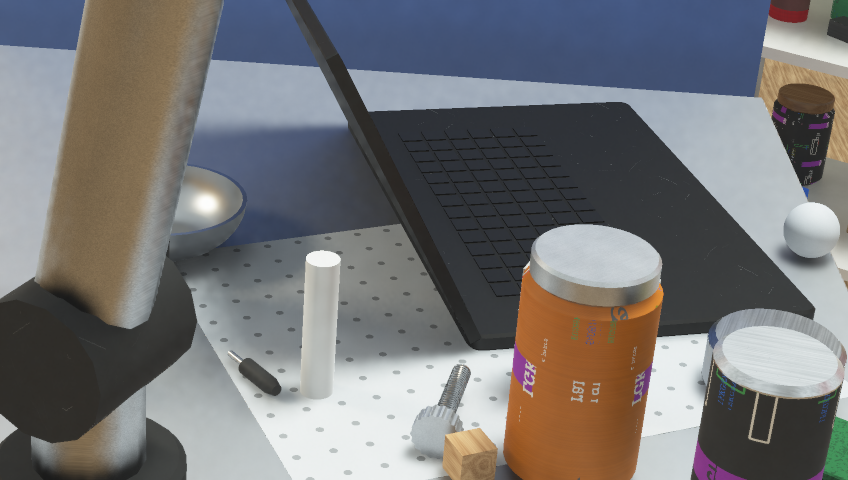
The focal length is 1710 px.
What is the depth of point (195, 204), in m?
1.206
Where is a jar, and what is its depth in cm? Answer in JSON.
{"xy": [583, 355], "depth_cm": 89.8}
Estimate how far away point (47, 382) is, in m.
0.821
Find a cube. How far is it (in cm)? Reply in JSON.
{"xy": [469, 455], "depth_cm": 93.9}
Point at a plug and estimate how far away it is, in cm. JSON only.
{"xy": [257, 374], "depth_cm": 101.9}
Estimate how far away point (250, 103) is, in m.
1.406
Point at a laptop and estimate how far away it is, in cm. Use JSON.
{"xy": [540, 187], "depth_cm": 127.2}
